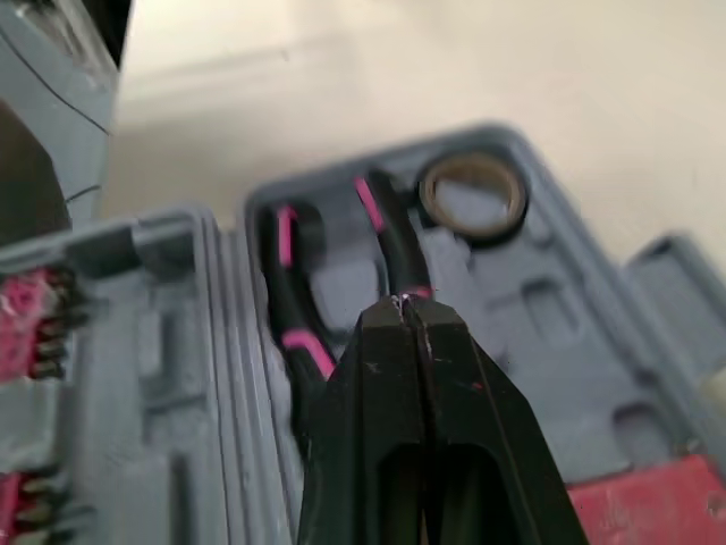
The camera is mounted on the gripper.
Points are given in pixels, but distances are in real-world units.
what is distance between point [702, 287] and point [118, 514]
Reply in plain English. About 7.1 in apart.
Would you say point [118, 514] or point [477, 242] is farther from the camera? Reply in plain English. Looks like point [477, 242].
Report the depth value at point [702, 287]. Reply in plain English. Around 5.0 in.
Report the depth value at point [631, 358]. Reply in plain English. The depth is 5.3 in.
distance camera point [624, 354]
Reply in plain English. Estimated at 5.3 in.
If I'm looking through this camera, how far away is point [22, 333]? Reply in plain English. Around 6.4 in.
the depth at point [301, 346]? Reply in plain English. 5.7 in or so.
